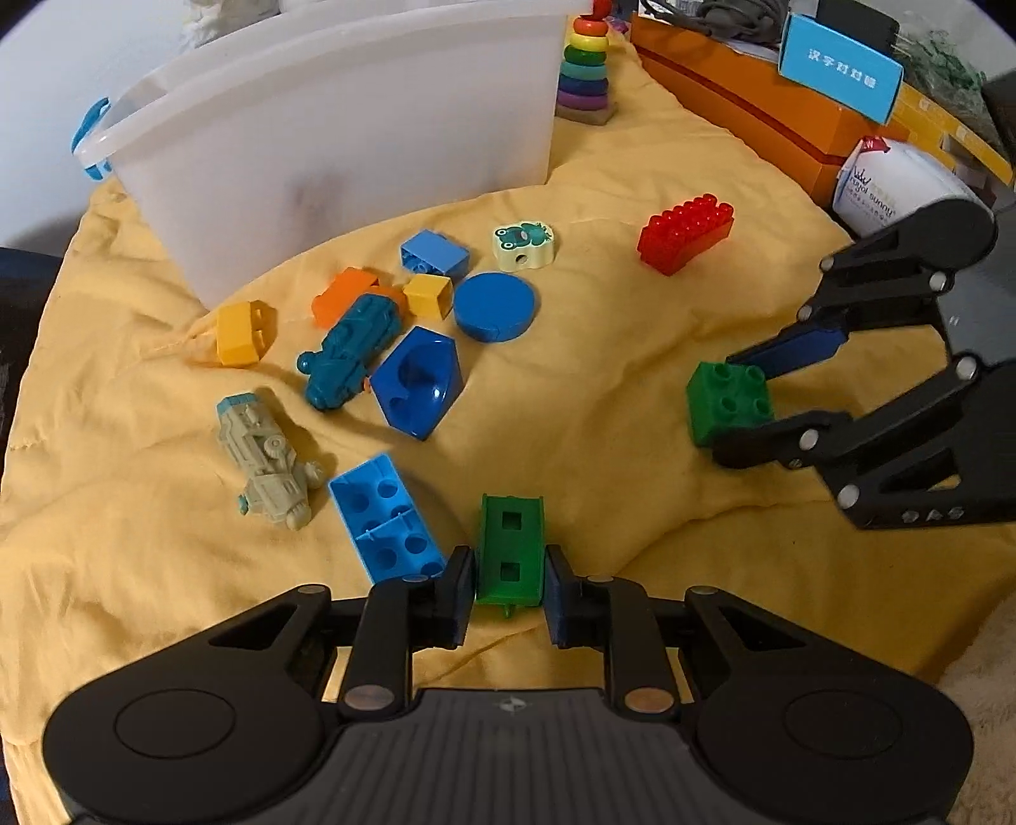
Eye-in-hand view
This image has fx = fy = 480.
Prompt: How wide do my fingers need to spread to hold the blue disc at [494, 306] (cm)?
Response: About 3.9 cm

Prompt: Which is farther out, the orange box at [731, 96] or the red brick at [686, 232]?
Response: The orange box

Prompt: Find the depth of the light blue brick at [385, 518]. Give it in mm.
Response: About 154 mm

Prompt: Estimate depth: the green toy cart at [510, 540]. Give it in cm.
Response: About 14.0 cm

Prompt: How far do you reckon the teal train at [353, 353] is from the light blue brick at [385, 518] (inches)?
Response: About 3.0 in

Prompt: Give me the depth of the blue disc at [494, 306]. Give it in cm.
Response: About 20.8 cm

